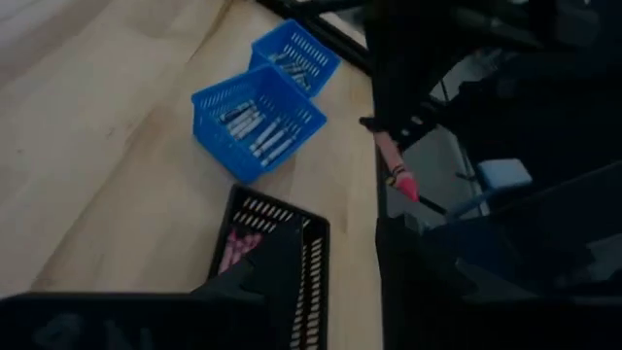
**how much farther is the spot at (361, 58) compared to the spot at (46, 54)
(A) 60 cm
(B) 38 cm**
(B)

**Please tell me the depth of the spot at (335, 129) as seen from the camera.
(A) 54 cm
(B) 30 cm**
(A)

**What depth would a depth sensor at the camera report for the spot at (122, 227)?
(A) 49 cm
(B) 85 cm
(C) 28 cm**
(C)

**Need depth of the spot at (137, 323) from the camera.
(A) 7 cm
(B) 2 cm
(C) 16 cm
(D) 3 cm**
(D)

